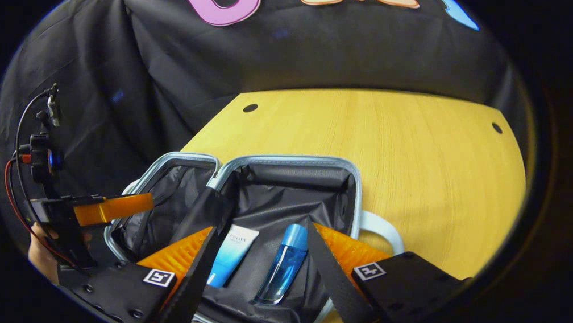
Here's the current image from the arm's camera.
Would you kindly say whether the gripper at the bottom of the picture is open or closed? Open
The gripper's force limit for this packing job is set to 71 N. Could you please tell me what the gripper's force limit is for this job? 71 N
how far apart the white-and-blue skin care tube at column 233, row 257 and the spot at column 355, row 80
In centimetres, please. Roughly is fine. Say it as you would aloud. Sixty-six centimetres.
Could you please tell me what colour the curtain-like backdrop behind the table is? Black
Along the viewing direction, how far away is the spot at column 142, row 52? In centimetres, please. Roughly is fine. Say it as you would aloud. Fifty-two centimetres.
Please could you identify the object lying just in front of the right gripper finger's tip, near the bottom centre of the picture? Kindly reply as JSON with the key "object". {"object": "bottle"}
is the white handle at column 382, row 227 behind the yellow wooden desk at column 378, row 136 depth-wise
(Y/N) N.
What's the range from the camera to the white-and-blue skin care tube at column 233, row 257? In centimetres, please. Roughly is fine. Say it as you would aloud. Twenty-six centimetres.
